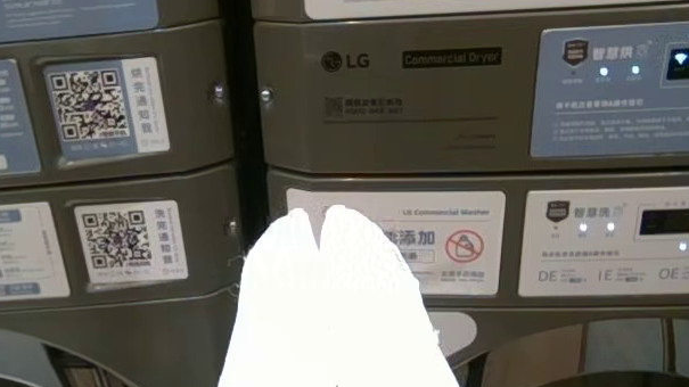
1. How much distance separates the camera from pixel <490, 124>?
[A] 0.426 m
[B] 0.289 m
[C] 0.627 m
C
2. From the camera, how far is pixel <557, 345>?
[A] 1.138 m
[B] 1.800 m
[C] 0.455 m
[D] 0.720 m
D
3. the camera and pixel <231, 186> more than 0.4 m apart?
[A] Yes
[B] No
A
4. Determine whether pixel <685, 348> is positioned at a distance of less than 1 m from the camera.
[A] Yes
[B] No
A
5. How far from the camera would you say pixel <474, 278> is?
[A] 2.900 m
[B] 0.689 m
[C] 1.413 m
B
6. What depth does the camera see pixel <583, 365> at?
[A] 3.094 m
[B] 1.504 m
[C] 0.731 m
C
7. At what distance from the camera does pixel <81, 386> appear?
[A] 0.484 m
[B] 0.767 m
B
